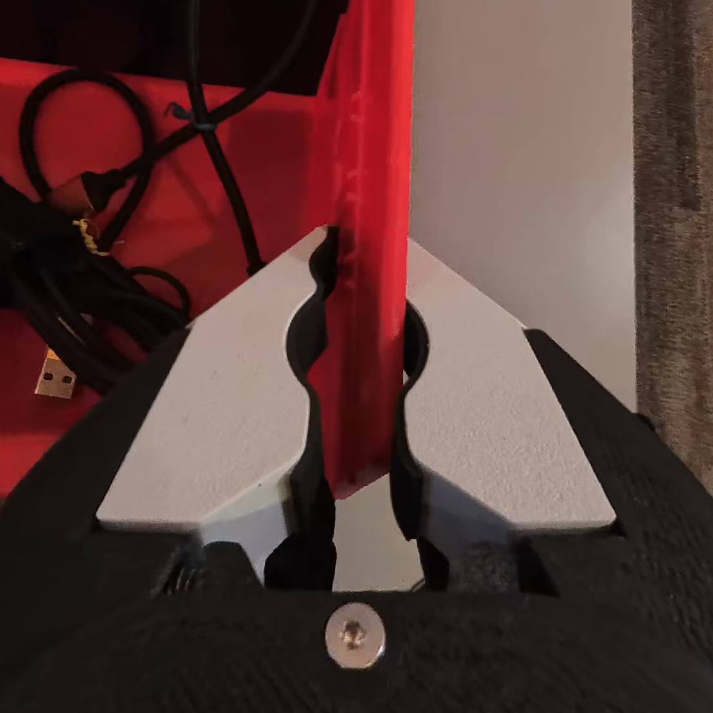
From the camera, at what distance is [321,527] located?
193mm

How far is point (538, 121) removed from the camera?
22.6 centimetres

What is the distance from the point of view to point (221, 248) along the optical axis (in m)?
0.197

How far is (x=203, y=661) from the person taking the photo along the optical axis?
0.176 feet

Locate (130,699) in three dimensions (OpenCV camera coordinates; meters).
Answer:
(-0.020, 0.029, 0.052)

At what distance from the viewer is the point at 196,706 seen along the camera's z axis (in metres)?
0.051

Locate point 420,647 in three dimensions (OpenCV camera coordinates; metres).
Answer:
(0.006, 0.027, 0.054)

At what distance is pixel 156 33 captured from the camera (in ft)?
0.550

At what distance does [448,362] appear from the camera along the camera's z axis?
9.0 centimetres

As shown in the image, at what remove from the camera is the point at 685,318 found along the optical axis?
103.2cm

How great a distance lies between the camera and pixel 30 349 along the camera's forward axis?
0.605ft
